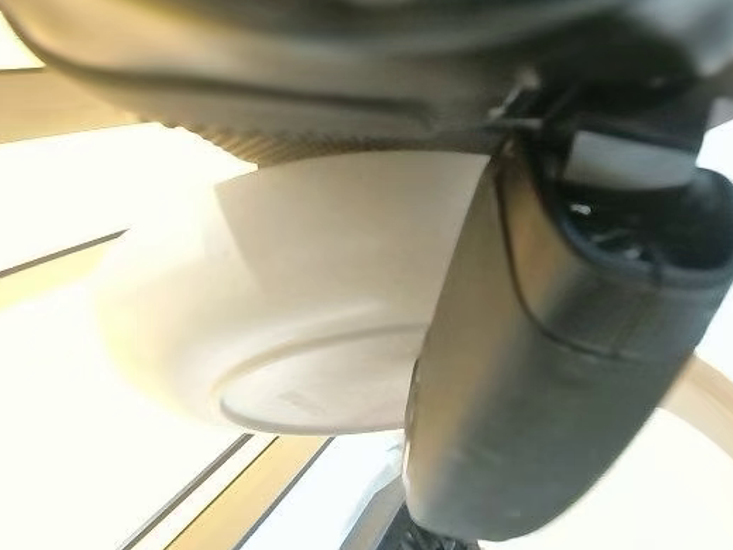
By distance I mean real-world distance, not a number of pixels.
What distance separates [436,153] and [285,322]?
0.046 m

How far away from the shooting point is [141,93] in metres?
0.060

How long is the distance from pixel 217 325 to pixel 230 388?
0.029 metres

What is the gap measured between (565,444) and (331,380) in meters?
0.069

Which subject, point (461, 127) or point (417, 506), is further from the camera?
point (417, 506)

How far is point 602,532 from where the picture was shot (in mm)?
269

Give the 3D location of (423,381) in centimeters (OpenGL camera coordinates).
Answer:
(1.1, -2.1, -8.0)

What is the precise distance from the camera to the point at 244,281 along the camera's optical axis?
89mm

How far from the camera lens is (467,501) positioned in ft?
0.253

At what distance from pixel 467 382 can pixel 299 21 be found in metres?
0.054

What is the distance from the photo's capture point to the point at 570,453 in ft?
0.207

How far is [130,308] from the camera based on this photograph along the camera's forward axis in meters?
0.096

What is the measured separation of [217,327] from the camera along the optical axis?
9.5 cm

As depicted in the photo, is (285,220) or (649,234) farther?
(285,220)

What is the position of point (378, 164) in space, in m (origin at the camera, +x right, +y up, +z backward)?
(0.002, 0.019, -0.076)

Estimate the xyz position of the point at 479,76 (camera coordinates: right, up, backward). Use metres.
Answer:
(0.015, 0.026, -0.055)

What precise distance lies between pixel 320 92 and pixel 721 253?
2.12 inches

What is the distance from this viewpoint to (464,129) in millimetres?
60

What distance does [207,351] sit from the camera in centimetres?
10.0

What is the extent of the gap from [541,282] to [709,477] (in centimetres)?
30.0
